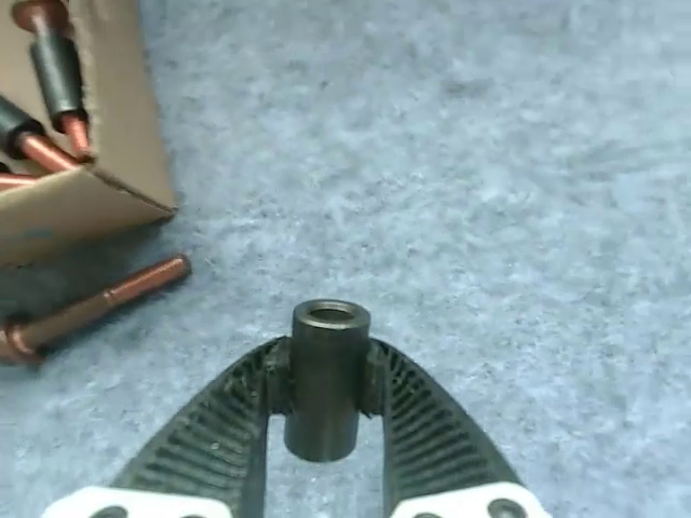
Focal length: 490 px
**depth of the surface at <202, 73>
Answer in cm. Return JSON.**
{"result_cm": 19.5}

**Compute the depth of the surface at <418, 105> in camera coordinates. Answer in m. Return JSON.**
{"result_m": 0.179}

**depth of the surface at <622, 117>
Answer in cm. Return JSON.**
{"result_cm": 16.8}

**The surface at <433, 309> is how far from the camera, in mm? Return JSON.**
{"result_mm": 167}

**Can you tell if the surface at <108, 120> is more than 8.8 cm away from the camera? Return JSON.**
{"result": true}

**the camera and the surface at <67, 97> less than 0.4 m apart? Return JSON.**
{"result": true}

